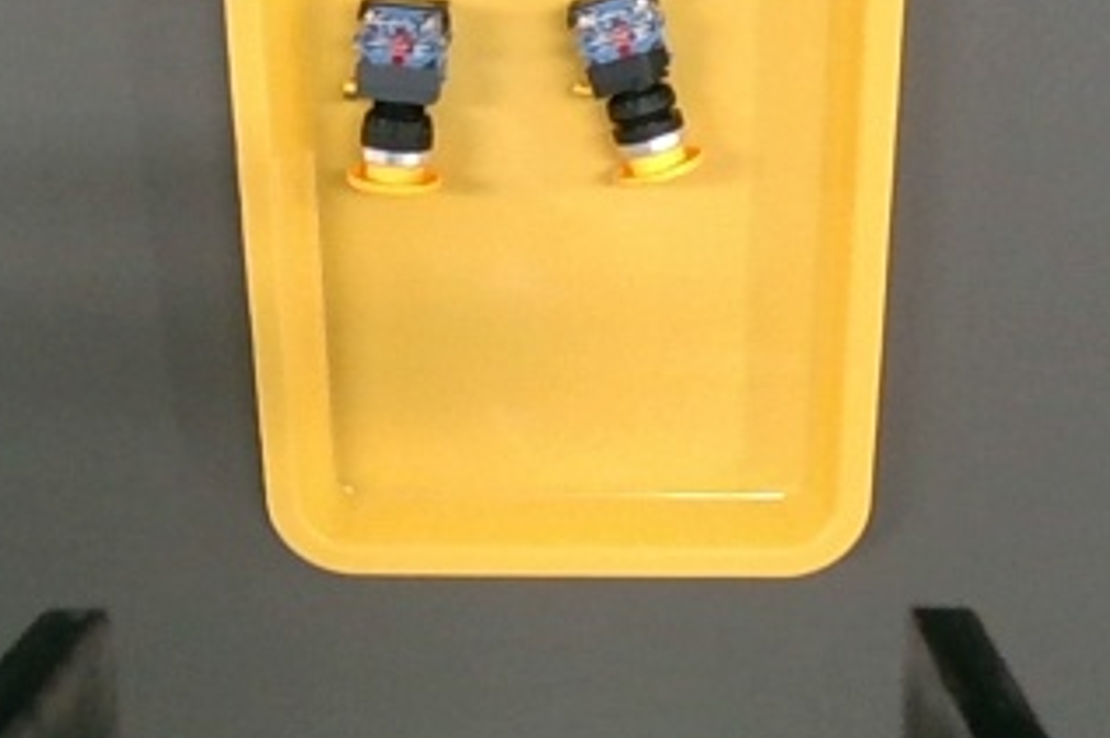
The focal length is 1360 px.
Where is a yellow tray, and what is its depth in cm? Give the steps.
Location: (544, 369)
Endpoints: (243, 188), (887, 188)
Size in pixels = 887 − 243 = 644 px
Physical size ≈ 26.5 cm
Depth = focal length × physical size / size in pixels = 1360 × 26.5 / 644 = 56.0 cm
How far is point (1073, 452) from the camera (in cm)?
61.4
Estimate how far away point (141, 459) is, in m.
0.628
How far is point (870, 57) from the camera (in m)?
0.537
